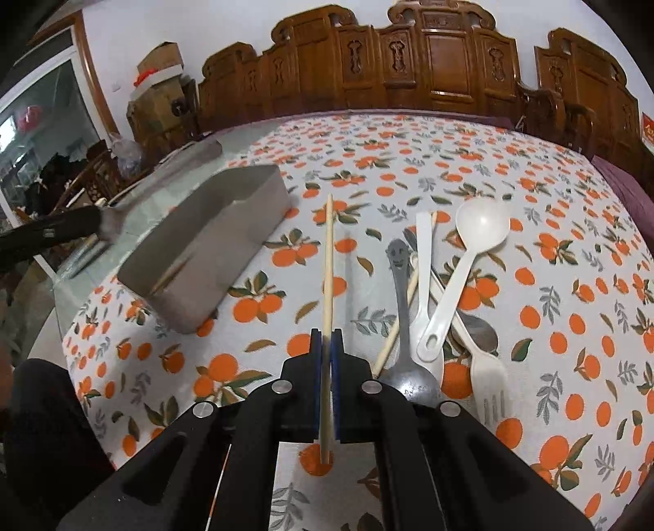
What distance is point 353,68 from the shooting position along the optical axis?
0.95m

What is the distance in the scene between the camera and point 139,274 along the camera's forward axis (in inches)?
9.27

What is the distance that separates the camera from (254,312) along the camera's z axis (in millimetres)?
204

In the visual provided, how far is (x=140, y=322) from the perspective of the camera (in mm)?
225

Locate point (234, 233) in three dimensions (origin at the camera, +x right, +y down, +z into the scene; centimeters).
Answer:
(-8.5, -4.0, 22.1)

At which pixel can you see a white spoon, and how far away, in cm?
[482,223], 19.8 cm

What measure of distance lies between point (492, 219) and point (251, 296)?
0.768 feet

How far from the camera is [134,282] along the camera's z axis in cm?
22.7

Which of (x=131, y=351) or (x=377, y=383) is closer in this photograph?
(x=377, y=383)

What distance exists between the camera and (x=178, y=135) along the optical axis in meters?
1.44

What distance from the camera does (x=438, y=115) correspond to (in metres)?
0.83

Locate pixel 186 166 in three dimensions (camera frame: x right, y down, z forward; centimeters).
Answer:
(-42.4, -33.4, 63.0)

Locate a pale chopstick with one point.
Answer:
(329, 262)

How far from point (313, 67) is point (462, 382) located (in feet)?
4.95

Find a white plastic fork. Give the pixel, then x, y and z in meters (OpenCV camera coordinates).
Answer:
(487,368), at (0.091, 0.052, 0.114)

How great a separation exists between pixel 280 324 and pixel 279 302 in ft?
0.07

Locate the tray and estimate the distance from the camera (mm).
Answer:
(254, 213), 241 mm

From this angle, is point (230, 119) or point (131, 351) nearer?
point (131, 351)

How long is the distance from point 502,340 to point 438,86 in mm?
1214

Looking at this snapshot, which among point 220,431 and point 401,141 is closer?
point 220,431

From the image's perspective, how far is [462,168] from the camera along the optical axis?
11.79 inches
